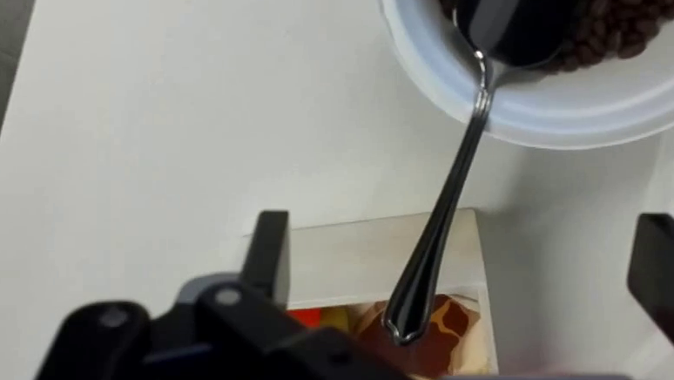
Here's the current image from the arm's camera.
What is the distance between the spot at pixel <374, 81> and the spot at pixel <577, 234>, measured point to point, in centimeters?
14.1 centimeters

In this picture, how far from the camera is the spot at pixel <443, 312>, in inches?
14.4 inches

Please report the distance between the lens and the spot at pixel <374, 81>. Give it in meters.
0.313 meters

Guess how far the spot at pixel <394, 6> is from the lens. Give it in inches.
9.7 inches

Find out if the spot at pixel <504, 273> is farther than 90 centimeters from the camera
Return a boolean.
False

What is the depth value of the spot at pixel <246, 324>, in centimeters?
10.7 centimeters

